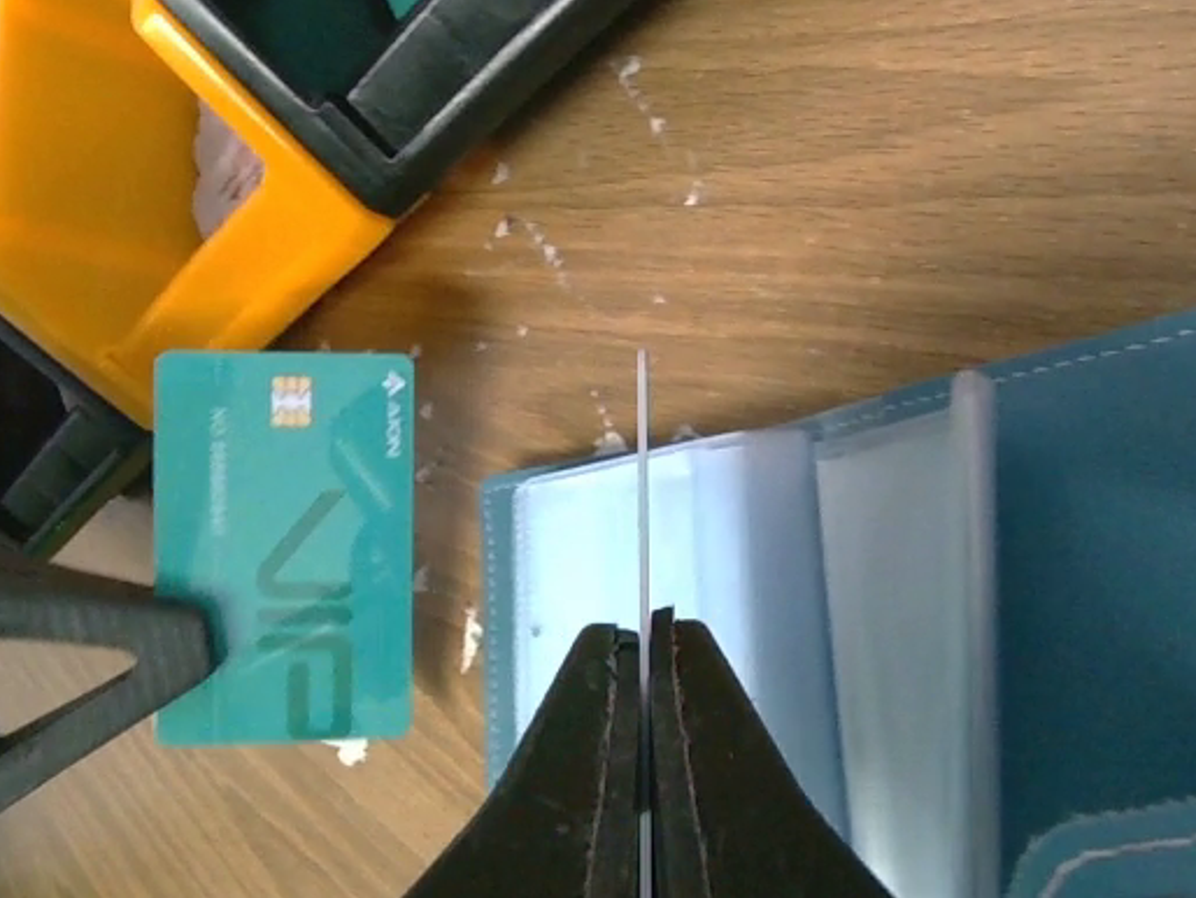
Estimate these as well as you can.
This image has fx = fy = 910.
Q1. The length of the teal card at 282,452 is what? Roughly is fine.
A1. It's about 3 inches long.

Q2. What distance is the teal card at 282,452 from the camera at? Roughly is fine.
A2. Roughly 8 inches from the viewpoint.

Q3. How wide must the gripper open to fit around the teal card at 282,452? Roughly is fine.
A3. Maybe 2 inches.

